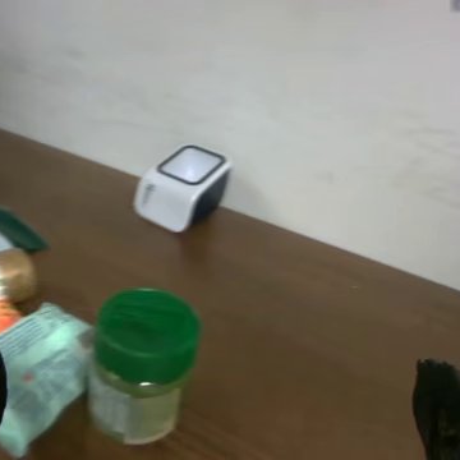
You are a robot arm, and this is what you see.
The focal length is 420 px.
**Sideways move to line up with the teal packet at <46, 344>, please. Round it.**
Left 0.11 m

**Sideways move to line up with the green-lidded jar, please. Round it.**
Left 0.03 m

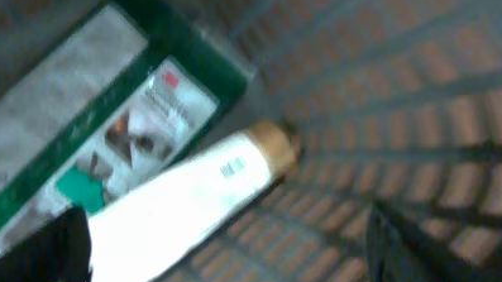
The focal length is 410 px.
**Sideways move to line up with the cream tube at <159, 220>, please. Round it.**
Left 0.05 m

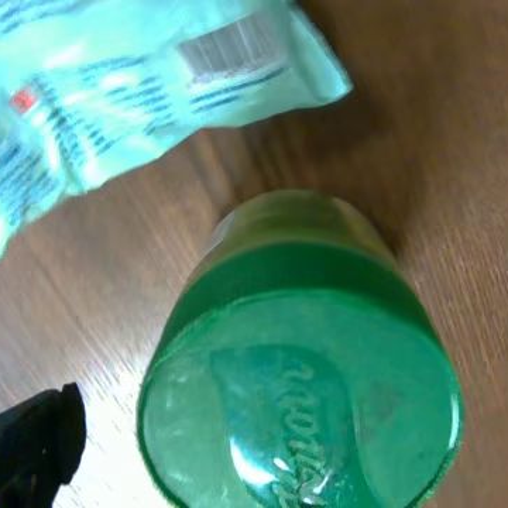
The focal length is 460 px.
**Sideways move to line up with the teal packet at <21, 98>, please. Round it.**
Left 0.07 m

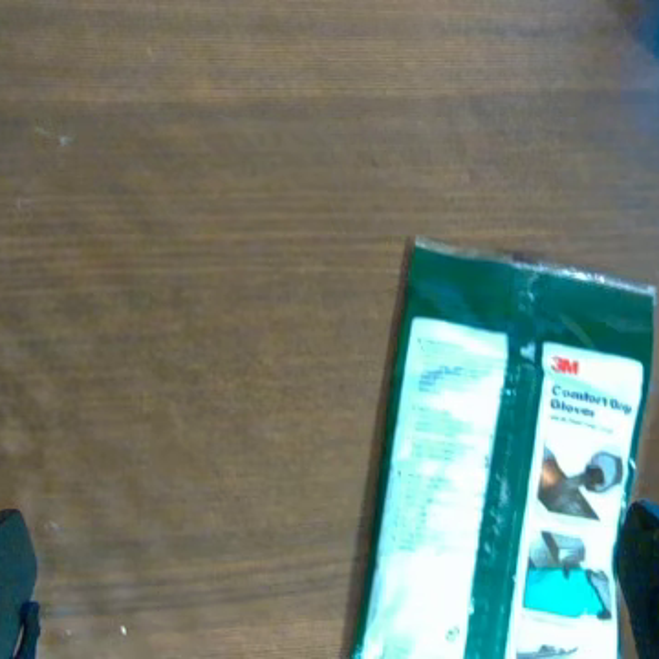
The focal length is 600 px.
**Sideways move to line up with the teal packet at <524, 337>, please. Round it.**
Right 0.10 m

